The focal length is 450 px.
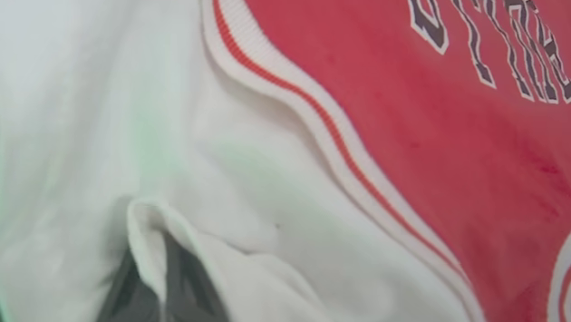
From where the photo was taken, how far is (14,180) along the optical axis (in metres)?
0.063

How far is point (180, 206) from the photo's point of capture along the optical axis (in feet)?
0.278

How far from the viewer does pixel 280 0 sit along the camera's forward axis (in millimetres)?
119

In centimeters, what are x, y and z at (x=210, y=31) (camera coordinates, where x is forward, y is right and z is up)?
(10.0, -1.6, 2.9)

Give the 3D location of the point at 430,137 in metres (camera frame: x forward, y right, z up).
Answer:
(0.151, 0.042, 0.007)

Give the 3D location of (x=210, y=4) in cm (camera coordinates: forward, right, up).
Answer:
(10.1, -1.7, 3.5)

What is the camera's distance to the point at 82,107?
0.242 feet

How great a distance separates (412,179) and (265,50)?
0.058 m

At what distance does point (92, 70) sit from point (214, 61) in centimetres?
3.1

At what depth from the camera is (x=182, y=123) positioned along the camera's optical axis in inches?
3.56

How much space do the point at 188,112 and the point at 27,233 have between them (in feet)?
0.135

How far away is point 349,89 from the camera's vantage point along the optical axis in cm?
12.8

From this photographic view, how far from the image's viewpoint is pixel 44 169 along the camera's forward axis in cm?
6.7

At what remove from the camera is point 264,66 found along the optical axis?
10.4cm

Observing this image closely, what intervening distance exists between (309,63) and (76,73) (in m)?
0.063

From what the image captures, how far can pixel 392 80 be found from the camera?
146mm

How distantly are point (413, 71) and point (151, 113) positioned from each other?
0.318 feet

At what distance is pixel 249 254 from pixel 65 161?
0.042m
